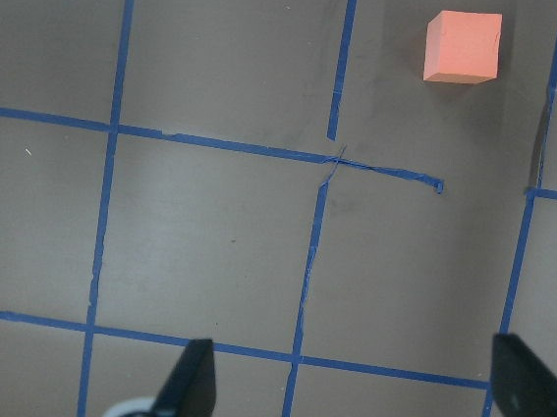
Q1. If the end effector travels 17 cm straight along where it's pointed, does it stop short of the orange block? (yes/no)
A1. Yes

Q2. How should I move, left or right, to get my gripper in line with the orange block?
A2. Right

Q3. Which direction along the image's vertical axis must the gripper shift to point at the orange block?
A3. Up

